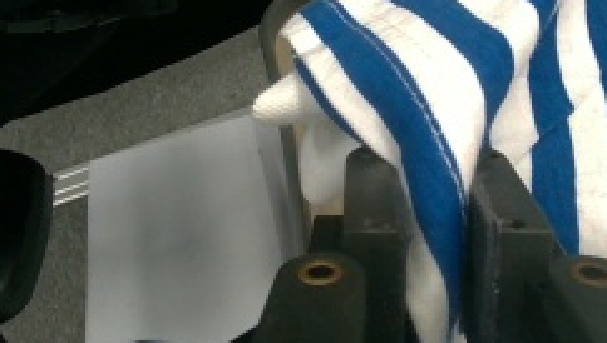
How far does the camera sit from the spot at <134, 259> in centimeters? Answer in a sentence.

The distance from the camera to the spot at <134, 259> is 30.8 centimetres.

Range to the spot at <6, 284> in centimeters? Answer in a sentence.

The camera is separated from the spot at <6, 284> by 24.2 centimetres.

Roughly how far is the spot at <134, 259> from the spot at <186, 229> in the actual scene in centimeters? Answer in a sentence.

Taking depth into account, the spot at <134, 259> and the spot at <186, 229> are 3.1 centimetres apart.

